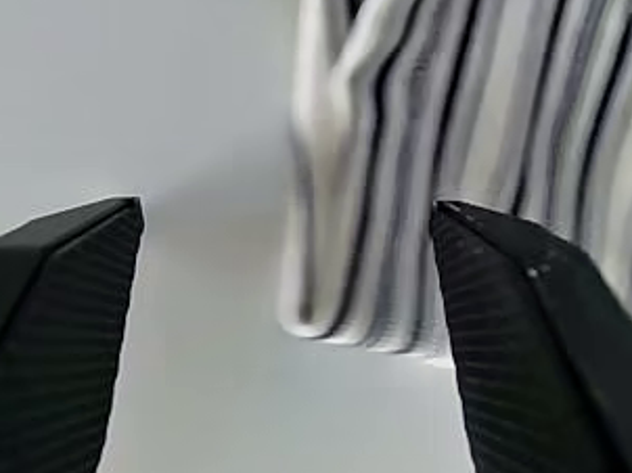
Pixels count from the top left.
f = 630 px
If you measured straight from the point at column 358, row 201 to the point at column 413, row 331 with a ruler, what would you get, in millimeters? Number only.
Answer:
26
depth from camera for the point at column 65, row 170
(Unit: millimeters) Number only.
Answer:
98
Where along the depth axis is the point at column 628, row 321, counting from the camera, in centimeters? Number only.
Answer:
6.4
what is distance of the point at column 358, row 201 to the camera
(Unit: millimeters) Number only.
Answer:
114
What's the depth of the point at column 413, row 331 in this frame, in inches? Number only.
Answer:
4.7
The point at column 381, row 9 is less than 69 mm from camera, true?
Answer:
No
